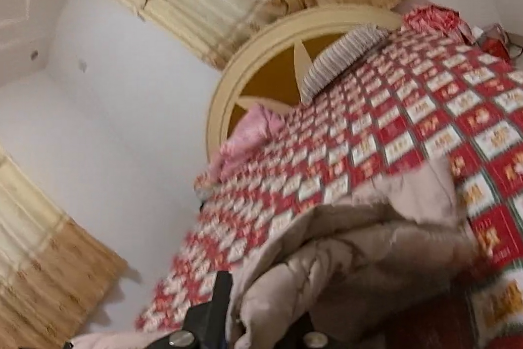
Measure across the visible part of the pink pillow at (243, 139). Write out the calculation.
Actual span ≈ 57.6 cm
Endpoints: (208, 175), (272, 111)
Apparent span = √((272 − 208)² + (175 − 111)²) = 91 px
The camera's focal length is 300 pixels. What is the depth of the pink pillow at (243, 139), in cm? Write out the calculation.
Distance from the camera = focal length × actual span ÷ apparent span = 300 × 57.6 ÷ 91 = 189.9 cm
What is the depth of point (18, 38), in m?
1.730
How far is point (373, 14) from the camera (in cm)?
142.1
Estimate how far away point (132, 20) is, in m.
1.909
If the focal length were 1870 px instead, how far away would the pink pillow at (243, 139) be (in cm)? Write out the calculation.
Distance from the camera = focal length × actual span ÷ apparent span = 1870 × 57.6 ÷ 91 = 1183.6 cm
